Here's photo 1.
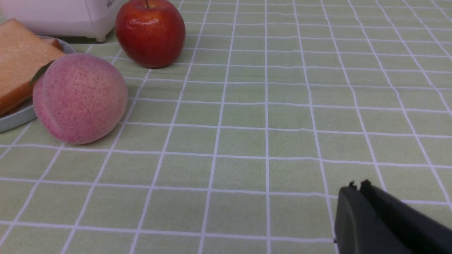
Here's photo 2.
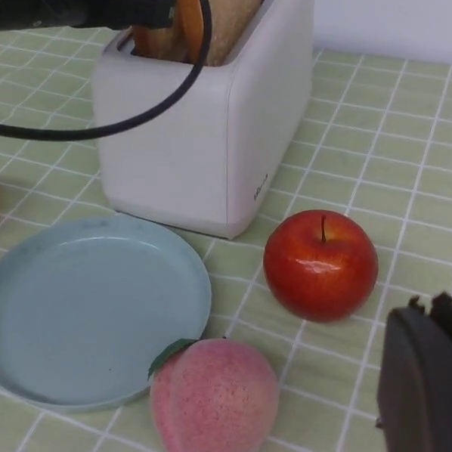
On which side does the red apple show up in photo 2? right
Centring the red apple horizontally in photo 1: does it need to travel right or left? right
